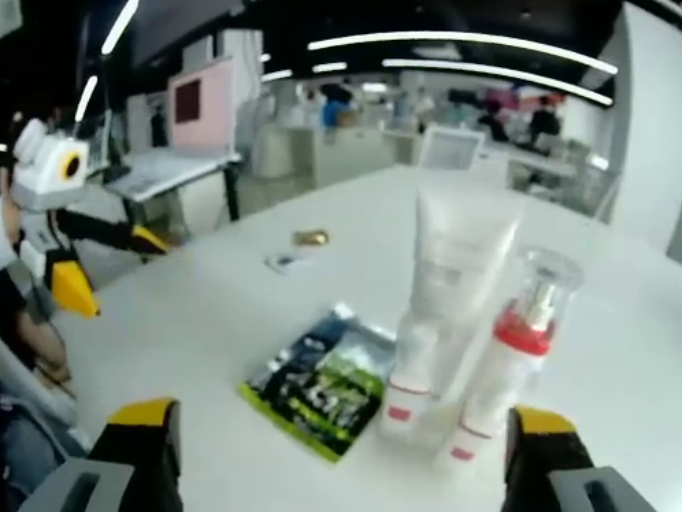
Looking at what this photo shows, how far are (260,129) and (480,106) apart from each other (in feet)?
10.538

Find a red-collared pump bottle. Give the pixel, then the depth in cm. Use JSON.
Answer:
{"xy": [500, 362], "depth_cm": 13.9}

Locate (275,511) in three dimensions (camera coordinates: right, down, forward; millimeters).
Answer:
(-46, 182, 144)

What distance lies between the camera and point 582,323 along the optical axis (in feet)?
1.005

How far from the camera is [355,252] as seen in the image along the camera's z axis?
1.574ft

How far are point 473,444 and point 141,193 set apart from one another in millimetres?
590

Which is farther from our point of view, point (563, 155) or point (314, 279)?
point (563, 155)

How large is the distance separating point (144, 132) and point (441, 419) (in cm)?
440.0

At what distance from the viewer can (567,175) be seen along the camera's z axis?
1.849 m

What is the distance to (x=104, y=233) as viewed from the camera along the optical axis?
236 millimetres

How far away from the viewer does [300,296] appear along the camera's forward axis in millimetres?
375

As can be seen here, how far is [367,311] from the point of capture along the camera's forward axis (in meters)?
0.349

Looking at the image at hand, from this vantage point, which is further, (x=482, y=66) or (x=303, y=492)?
(x=482, y=66)

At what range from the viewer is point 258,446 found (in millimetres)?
193

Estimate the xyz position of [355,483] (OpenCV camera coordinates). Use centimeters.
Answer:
(1.2, 16.9, 16.8)

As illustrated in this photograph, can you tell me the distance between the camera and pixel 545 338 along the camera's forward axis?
128 millimetres

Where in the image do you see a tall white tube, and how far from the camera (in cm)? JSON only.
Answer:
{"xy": [447, 295], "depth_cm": 16.6}

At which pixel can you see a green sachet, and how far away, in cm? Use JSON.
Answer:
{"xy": [317, 385], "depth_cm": 25.1}

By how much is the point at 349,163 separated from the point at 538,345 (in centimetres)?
280.4

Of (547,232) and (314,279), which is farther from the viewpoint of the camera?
(547,232)
